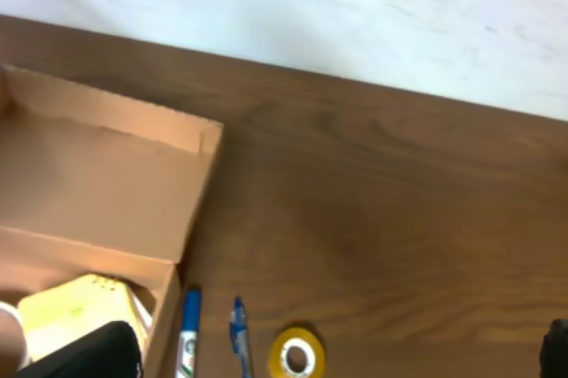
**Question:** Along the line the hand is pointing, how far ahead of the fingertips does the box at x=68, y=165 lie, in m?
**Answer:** 0.268

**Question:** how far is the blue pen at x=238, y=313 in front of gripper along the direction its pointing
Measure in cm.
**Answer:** 26.3

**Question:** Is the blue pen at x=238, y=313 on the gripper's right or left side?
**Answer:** left

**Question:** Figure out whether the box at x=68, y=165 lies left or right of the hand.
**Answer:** left

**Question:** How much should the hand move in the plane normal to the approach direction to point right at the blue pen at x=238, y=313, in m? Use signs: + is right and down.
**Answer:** (-0.100, 0.206)

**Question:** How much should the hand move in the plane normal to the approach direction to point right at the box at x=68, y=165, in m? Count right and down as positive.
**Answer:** (-0.234, 0.052)

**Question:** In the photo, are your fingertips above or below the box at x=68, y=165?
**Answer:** below

